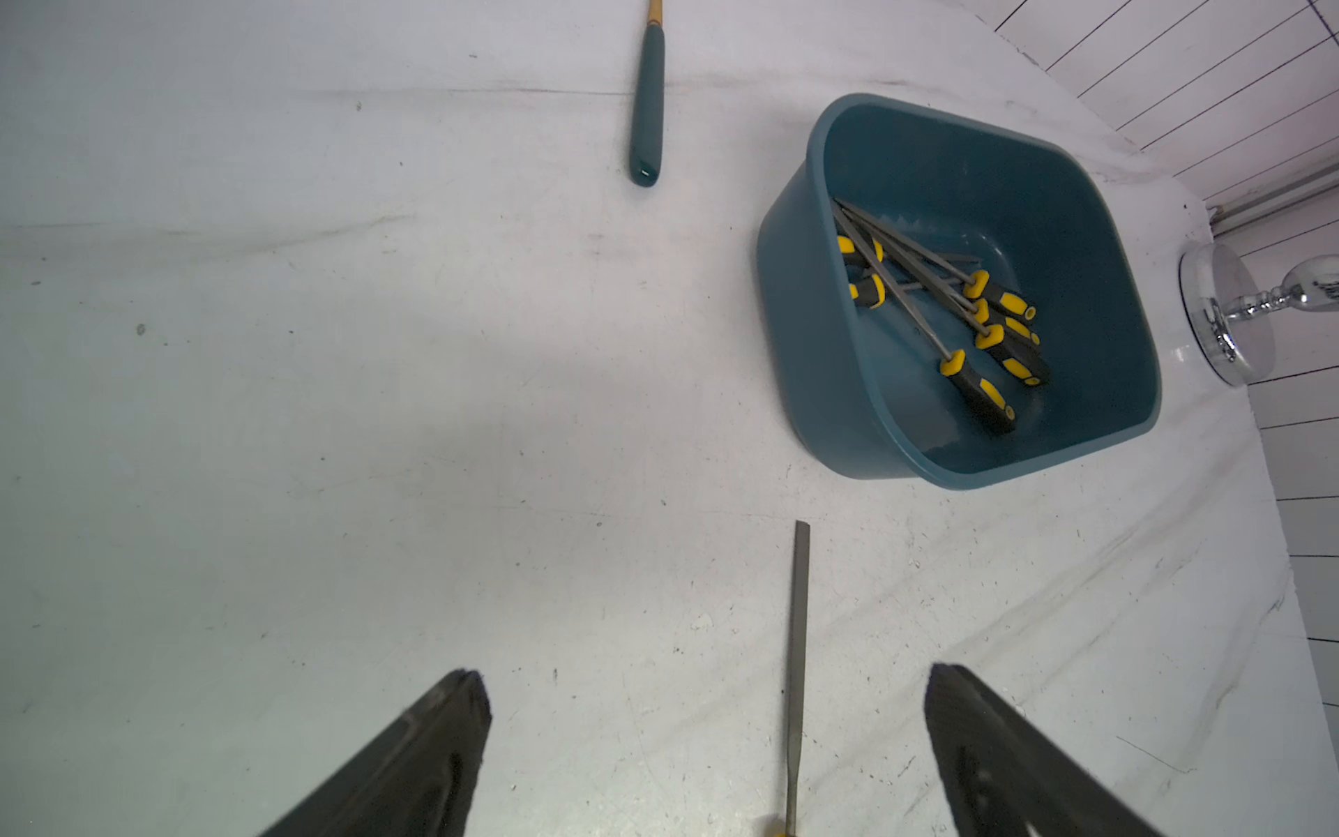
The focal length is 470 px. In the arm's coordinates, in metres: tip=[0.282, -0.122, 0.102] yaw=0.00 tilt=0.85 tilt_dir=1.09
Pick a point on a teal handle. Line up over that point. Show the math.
Teal handle: pixel (648, 106)
Going straight down, the gripper lands at: (579, 627)
Error right in the picture: about 0.016 m
Error up in the picture: about 0.216 m
Picture right, in the arm's axes = (cos(yaw), sin(yaw)) = (cos(0.00), sin(0.00)) = (1.000, 0.000)
Picture up, in the arm's axes = (-sin(yaw), cos(yaw)) = (0.000, 1.000)
Move = error right * picture right + error up * picture up = 0.016 * (1.000, 0.000) + 0.216 * (0.000, 1.000) = (0.016, 0.216) m
Target = tip + move = (0.282, -0.122) + (0.016, 0.216) = (0.298, 0.094) m
Distance to move = sqrt(0.016^2 + 0.216^2) = 0.217 m
Lined up before moving (within 0.02 m)? 0.217 >= 0.02, so no
